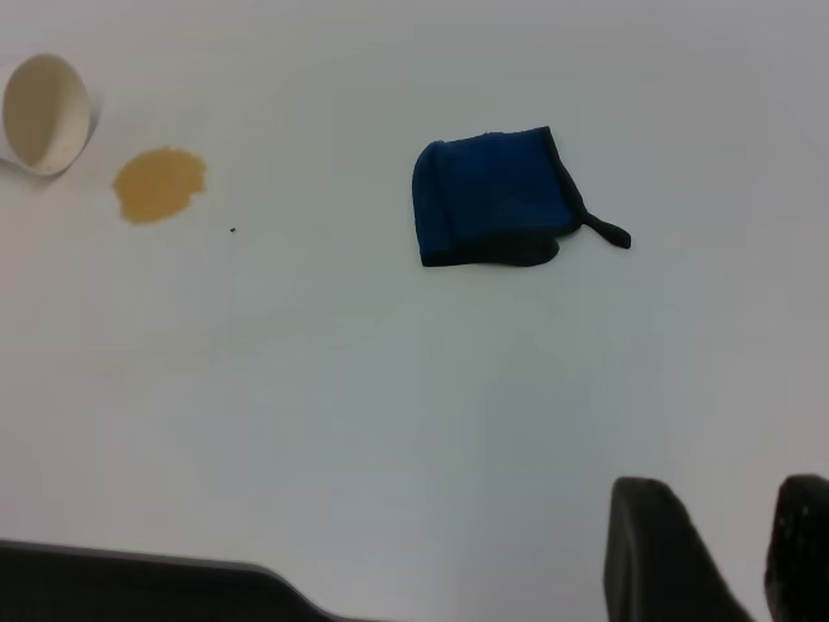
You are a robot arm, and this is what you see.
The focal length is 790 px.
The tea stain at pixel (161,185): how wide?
6.9 cm.
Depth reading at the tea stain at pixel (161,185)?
62.2 cm.
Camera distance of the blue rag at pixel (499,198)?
59.6 cm.
